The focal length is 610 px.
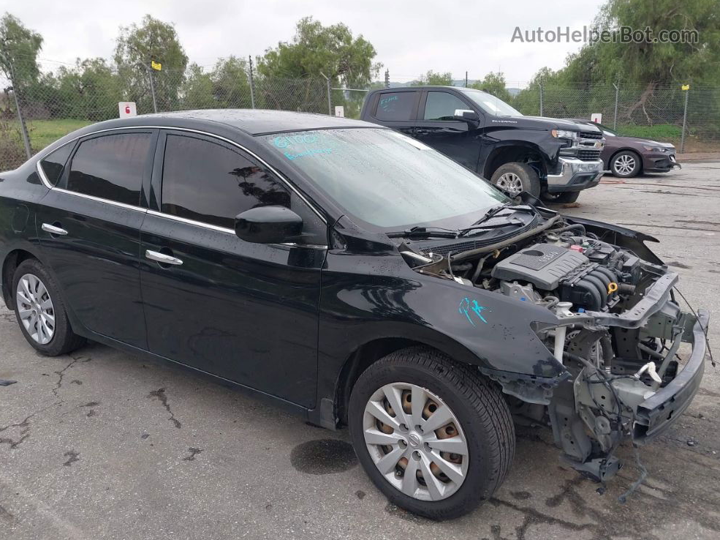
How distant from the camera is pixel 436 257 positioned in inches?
110

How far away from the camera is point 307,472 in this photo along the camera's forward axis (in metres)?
3.08

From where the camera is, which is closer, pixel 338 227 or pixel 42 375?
pixel 338 227

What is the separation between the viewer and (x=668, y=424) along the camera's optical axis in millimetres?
2567

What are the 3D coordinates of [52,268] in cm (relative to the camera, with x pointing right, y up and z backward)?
(-209, 1, -409)

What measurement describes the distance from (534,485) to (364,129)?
7.71 ft

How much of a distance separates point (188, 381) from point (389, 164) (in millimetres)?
1992

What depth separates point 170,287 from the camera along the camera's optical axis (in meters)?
3.39

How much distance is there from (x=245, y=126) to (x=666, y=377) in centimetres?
257

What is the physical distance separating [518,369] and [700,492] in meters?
1.27

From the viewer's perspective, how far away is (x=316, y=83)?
1863 centimetres

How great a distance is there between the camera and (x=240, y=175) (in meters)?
3.20

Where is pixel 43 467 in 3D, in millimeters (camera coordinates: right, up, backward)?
(-1646, -1025, -3126)

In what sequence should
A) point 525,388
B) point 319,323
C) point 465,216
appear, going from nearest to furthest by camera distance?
point 525,388, point 319,323, point 465,216

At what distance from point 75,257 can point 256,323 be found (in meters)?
1.57

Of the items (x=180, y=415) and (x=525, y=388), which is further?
(x=180, y=415)

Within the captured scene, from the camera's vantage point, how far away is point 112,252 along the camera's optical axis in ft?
11.9

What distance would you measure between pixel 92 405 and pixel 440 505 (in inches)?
91.2

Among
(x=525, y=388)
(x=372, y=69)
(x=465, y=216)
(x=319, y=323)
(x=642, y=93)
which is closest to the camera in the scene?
(x=525, y=388)

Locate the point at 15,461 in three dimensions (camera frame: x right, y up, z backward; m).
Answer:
(-1.82, -1.01, -3.18)

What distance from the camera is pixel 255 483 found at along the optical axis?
2991 millimetres

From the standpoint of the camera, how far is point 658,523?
266cm

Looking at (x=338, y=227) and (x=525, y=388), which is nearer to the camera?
(x=525, y=388)
